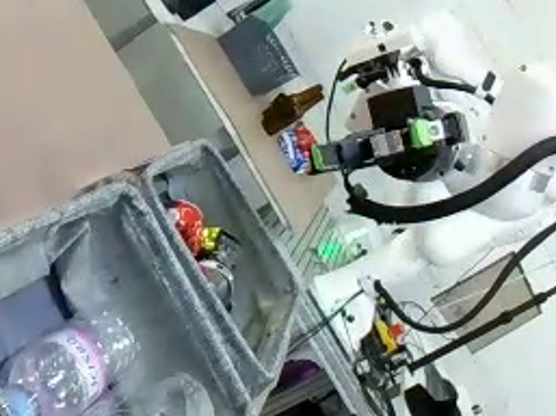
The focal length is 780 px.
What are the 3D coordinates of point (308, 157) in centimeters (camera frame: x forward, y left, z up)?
(247.6, -9.8, 16.1)

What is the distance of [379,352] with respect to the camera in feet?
7.11

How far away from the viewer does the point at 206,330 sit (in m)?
0.60

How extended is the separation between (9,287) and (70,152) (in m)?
0.26

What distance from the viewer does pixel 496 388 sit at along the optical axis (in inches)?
146.57

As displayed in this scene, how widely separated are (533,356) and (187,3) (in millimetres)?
2571

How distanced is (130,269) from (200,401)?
0.385ft

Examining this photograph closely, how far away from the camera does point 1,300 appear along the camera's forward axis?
0.51m

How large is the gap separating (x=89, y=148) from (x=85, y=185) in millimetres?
70

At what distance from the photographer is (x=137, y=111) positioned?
1.01 m

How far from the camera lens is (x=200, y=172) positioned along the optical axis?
92.6 cm

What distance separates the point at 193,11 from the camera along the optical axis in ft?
6.51

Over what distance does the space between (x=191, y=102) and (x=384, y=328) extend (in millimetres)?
836

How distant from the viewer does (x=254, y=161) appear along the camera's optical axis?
6.491ft

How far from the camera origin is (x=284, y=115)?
90.20 inches

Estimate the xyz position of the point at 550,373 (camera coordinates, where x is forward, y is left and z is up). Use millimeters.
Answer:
(3688, -1371, -786)

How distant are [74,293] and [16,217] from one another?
81 mm

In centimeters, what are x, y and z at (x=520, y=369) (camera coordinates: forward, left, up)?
(368.8, -120.7, -76.2)
